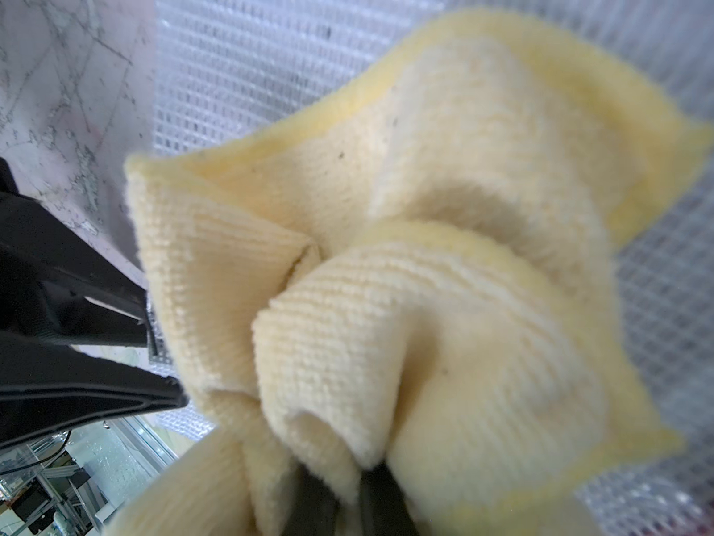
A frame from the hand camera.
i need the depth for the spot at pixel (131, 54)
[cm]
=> 9.5 cm, roughly.
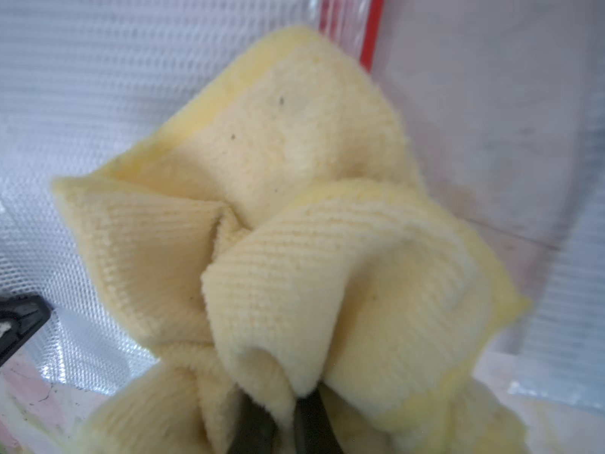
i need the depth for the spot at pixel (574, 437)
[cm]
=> 10.3 cm, roughly.
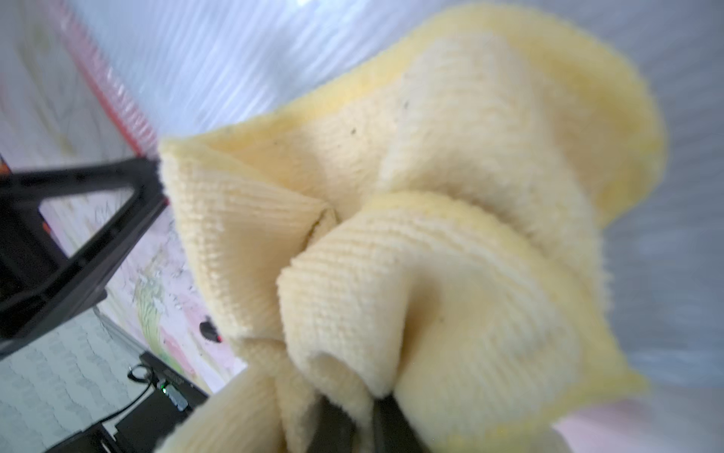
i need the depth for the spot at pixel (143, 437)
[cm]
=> 30.6 cm, roughly.
